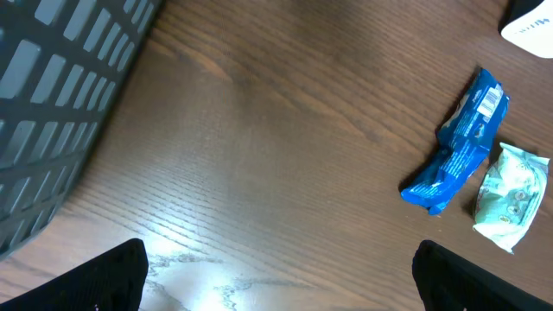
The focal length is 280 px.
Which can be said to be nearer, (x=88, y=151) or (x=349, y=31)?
(x=88, y=151)

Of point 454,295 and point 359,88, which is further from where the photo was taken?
point 359,88

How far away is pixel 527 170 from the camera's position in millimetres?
317

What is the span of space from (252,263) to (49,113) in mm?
227

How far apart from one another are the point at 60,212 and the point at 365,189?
31.6 cm

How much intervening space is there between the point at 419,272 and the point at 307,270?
9.57 inches

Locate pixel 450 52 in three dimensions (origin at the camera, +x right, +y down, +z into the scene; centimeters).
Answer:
(20.7, -12.5, 33.3)

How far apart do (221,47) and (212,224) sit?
0.18 m

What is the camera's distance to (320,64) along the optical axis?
305 mm

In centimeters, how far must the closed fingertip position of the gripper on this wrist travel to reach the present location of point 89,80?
19.6

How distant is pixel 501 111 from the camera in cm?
31.1

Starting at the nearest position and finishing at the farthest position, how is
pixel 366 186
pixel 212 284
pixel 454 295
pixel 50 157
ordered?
1. pixel 454 295
2. pixel 50 157
3. pixel 212 284
4. pixel 366 186

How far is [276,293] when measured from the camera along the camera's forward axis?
313 mm

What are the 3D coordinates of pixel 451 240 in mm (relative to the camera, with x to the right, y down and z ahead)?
(219, 107, 351)

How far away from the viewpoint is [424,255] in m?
0.09

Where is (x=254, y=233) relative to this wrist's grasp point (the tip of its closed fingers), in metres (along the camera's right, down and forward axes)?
(-0.024, 0.050, 0.209)

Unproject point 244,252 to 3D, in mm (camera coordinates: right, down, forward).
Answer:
(-36, 105, 304)

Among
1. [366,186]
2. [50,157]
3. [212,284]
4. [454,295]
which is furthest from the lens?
[366,186]

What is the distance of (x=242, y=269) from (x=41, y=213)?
0.19 metres

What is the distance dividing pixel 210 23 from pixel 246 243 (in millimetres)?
231

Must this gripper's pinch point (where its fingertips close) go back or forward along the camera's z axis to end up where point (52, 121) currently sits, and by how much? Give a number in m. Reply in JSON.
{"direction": "forward", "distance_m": 0.085}

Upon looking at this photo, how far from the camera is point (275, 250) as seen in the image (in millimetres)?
310

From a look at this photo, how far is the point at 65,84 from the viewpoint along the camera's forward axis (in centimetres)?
17.7

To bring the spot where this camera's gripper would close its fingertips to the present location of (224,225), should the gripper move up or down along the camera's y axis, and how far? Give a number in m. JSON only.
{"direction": "down", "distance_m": 0.040}

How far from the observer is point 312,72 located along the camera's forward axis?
0.996 ft

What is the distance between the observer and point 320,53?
0.996 feet

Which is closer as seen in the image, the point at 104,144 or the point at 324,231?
the point at 104,144
